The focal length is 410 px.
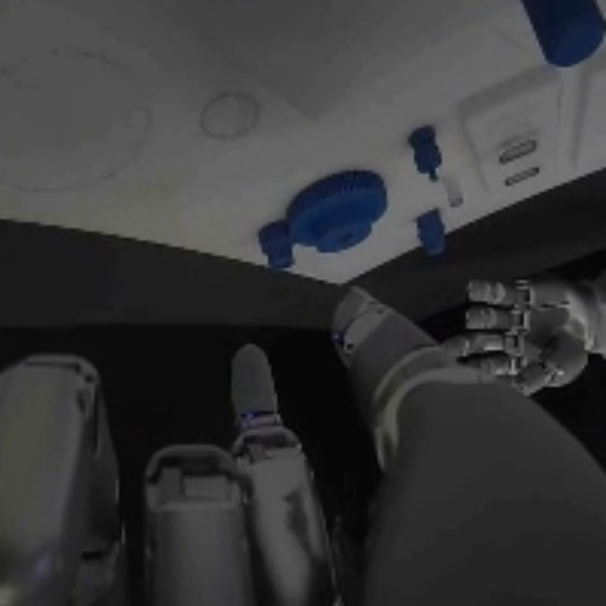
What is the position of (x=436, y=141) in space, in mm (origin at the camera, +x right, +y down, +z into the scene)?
(74, -76, 224)

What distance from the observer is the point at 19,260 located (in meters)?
0.194

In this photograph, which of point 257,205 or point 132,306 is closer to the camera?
point 257,205

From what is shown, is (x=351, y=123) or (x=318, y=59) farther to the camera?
(x=351, y=123)

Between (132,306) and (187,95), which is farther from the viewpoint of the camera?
(132,306)

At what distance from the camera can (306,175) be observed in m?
0.223

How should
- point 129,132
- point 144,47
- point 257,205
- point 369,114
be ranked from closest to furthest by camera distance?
point 144,47 → point 129,132 → point 369,114 → point 257,205

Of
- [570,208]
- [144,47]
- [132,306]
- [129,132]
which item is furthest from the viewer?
[570,208]

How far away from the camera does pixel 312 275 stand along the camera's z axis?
372 mm

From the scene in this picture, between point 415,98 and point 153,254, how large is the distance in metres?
0.164

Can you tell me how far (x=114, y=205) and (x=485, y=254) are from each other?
417 mm

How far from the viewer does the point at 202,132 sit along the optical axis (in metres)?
0.170

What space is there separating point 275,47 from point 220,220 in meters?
0.125

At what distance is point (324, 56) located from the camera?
5.13 inches

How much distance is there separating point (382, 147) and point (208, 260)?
0.131 meters

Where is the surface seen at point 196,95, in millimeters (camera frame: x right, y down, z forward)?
(-41, -64, 150)

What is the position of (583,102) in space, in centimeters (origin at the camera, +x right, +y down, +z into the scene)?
(14.9, -9.8, 18.9)

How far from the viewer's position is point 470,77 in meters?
0.177

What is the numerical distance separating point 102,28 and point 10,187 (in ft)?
0.243

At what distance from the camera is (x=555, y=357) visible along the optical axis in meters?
0.369

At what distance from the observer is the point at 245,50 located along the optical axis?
4.73 inches

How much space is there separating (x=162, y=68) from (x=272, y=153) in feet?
0.242

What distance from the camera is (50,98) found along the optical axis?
0.124 meters
